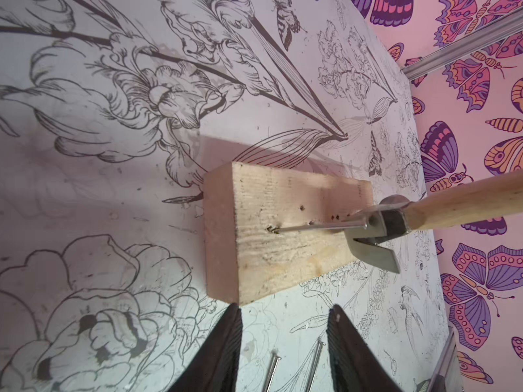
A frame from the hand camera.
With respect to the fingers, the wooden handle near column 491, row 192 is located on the right.
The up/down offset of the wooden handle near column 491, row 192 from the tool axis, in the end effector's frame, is 30 mm up.
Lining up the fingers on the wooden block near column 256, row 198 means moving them 19 mm to the left and 21 mm up.
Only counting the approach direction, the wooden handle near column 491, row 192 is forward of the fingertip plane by 51 mm.
